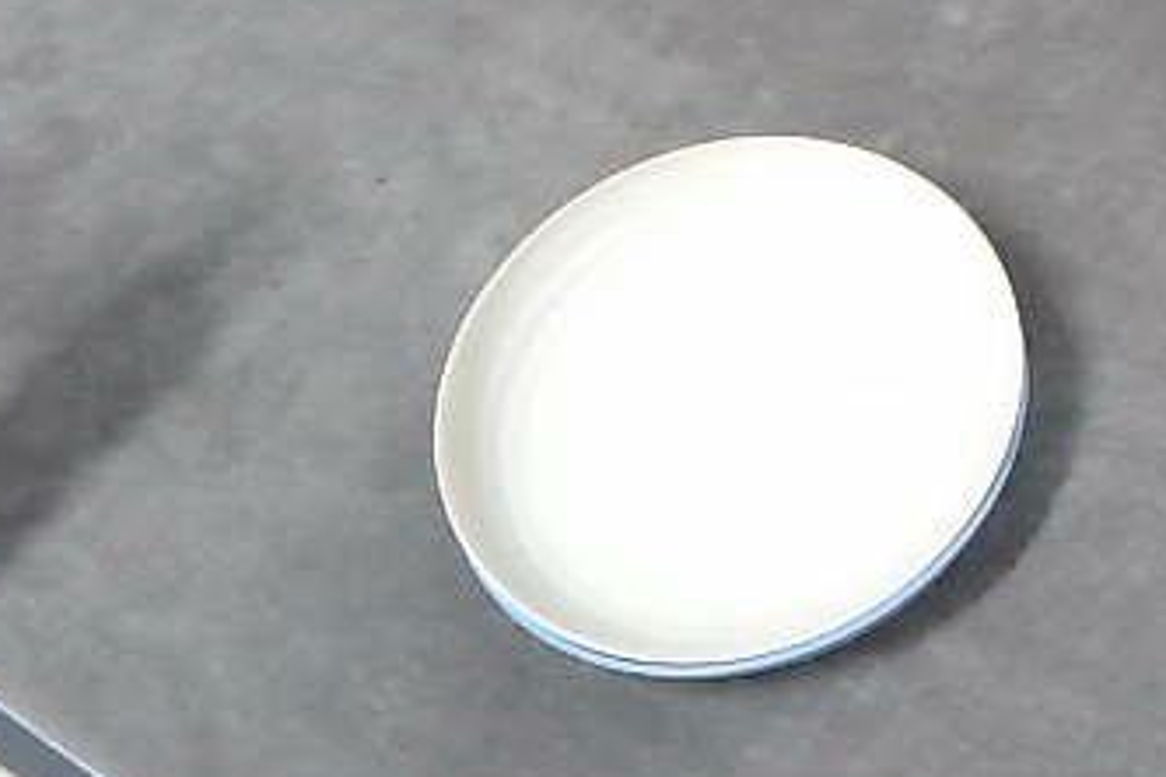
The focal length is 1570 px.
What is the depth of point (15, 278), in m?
0.679
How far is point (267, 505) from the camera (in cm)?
58.3
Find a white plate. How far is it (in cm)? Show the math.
Position in the image: (733, 400)
Opposite edges: (461, 542), (1002, 271)
Size in pixels = √((1002 − 461)² + (542 − 271)²) = 605 px
Physical size ≈ 20.0 cm
Depth = focal length × physical size ÷ size in pixels = 1570 × 20.0 ÷ 605 = 51.9 cm
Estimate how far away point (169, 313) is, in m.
0.648
